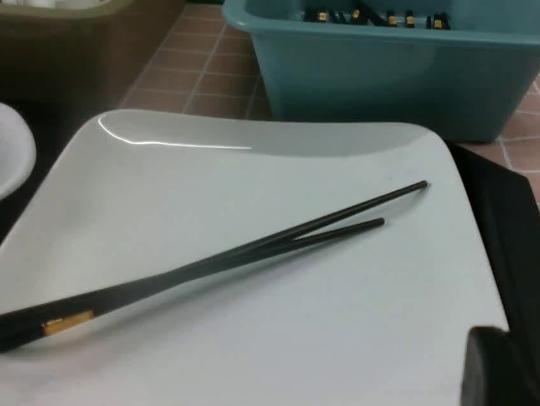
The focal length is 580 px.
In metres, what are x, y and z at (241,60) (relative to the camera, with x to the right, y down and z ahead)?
(-0.025, -0.128, 0.530)

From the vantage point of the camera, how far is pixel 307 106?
42.2 centimetres

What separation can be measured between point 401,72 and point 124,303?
22.4cm

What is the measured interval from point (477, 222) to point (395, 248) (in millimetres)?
64

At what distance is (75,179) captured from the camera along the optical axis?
1.221 ft

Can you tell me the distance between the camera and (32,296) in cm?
30.4

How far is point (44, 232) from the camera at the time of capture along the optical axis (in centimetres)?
33.9

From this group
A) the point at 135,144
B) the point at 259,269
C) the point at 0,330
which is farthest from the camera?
the point at 135,144

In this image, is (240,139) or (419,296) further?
(240,139)

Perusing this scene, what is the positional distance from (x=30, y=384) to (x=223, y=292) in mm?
95

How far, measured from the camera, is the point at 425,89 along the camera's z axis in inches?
15.32

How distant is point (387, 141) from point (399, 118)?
0.089ft

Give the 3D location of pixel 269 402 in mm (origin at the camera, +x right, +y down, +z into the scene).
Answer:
(0, 87, 254)

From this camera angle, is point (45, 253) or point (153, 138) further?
point (153, 138)

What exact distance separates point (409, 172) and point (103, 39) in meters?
0.220

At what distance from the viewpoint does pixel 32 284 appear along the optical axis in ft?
1.020

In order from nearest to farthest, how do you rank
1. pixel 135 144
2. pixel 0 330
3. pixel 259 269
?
1. pixel 0 330
2. pixel 259 269
3. pixel 135 144

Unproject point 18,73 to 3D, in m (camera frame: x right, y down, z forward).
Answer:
(-0.171, -0.088, 0.422)

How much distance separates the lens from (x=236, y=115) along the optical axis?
455 millimetres

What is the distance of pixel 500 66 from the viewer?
14.32 inches

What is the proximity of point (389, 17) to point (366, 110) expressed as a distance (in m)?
0.244

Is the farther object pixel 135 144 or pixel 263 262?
pixel 135 144

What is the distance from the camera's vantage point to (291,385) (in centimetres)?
26.0
